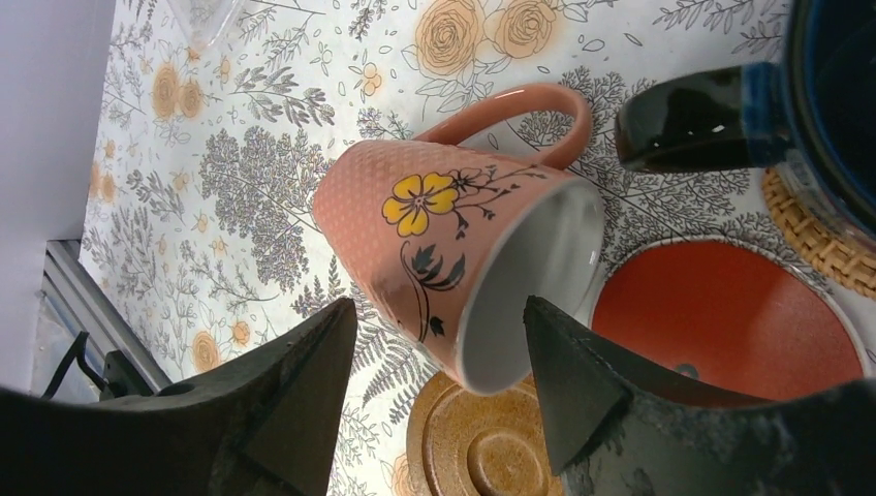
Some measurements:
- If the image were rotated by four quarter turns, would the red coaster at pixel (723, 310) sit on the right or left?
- right
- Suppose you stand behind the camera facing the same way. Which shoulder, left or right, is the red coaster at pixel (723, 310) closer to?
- right
